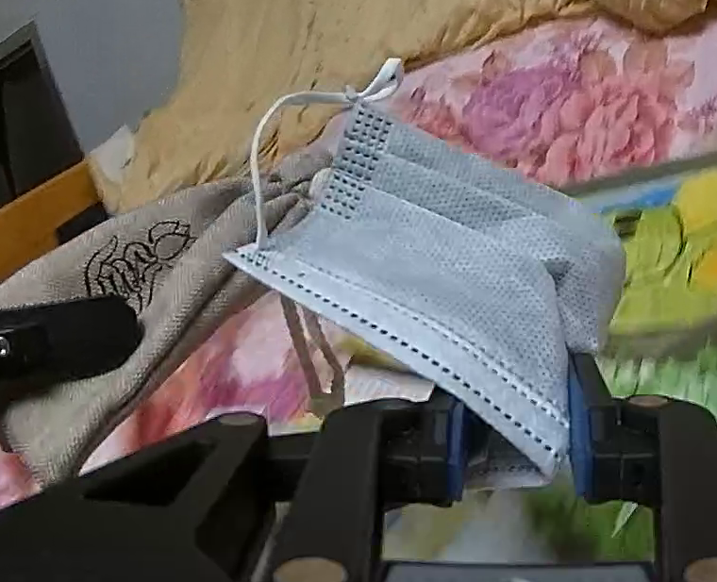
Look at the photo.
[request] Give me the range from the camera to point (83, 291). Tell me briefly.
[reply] That's 20.8 cm.
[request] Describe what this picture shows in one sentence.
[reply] A black gripper with blue pads holds a pale face mask above a cluttered floral surface, with a beige drawstring bag beside it.
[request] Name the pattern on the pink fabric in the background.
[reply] Large pink and purple flowers
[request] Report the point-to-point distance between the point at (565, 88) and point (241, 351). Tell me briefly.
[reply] About 44.1 cm apart.
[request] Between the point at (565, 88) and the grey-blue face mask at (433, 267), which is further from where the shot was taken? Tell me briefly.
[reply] The point at (565, 88) lies farther out.
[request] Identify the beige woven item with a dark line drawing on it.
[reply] It is a fabric drawstring bag.
